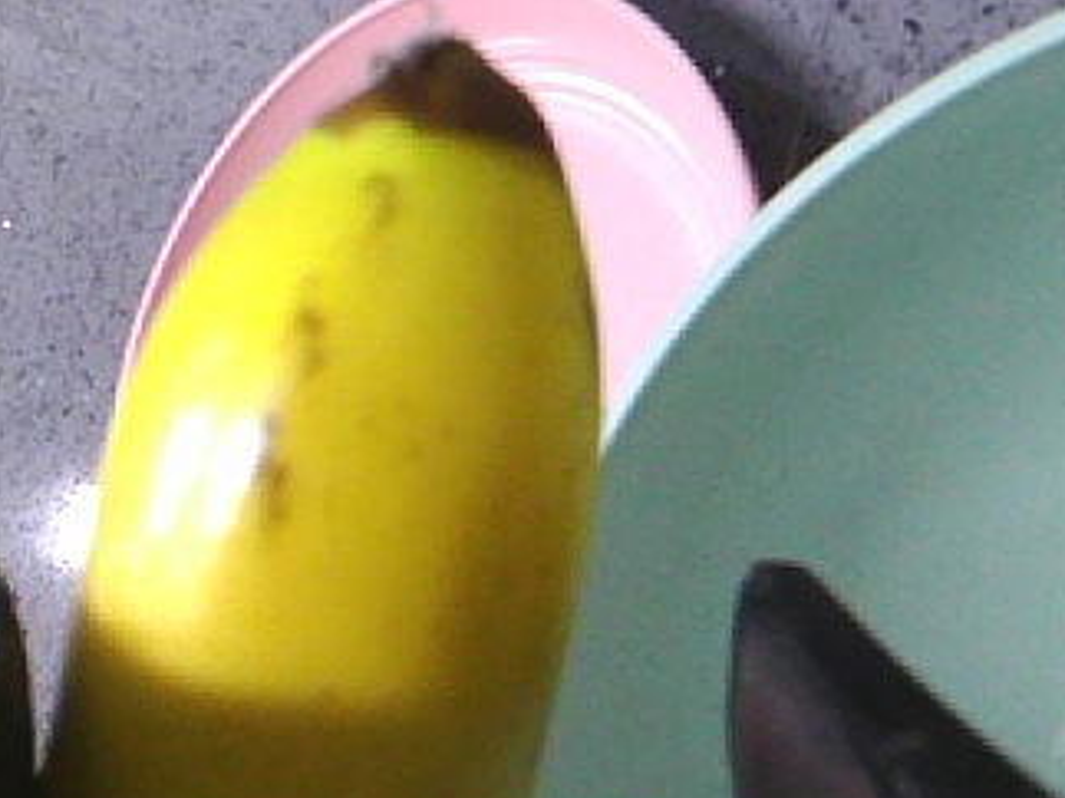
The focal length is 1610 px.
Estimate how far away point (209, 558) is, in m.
0.101
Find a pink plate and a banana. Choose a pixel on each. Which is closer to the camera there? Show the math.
Pink plate: at (661, 179), depth ≈ 32.7 cm
Banana: at (354, 443), depth ≈ 10.0 cm
Depths: 10.0 < 32.7
Closer: banana
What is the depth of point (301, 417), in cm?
10.0
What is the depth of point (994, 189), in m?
0.195
